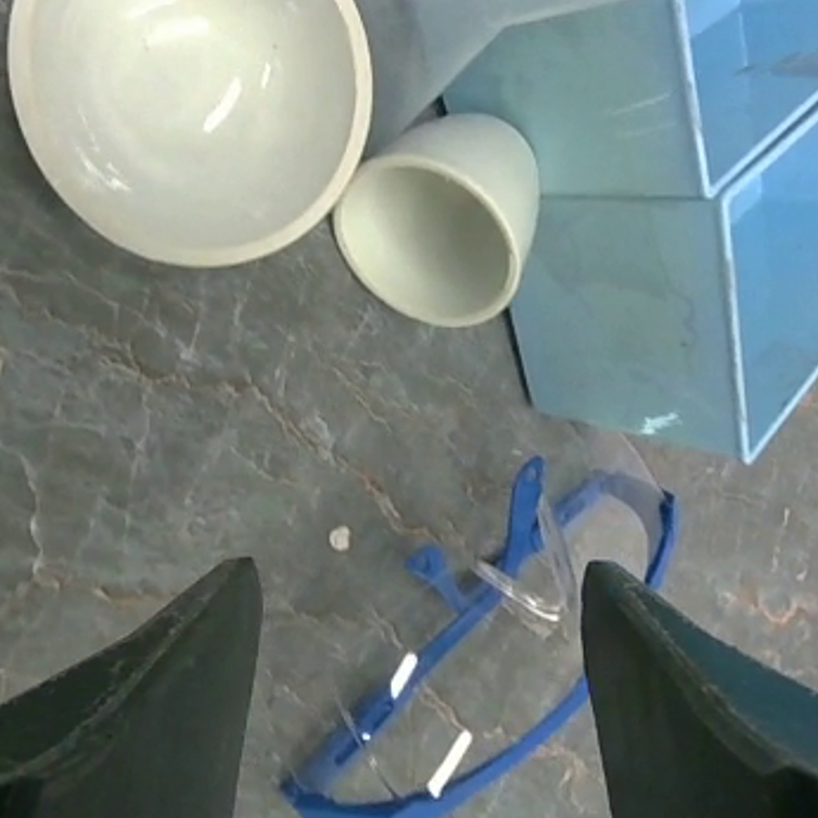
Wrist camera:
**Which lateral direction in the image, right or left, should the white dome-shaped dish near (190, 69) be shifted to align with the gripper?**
right

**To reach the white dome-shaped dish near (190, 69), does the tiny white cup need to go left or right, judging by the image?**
left

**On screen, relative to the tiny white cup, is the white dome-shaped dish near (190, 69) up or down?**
up

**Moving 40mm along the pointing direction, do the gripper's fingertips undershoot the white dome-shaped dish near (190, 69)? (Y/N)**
Y

